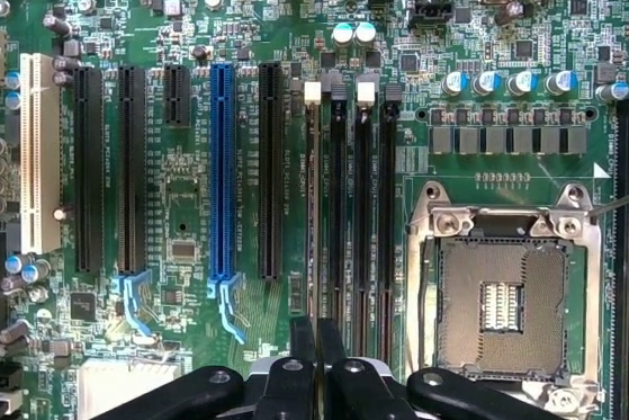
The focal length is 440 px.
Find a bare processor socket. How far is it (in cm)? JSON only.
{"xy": [497, 300], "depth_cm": 18.3}
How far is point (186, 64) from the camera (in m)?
0.196
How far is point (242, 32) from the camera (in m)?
0.193
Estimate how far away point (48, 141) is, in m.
0.194
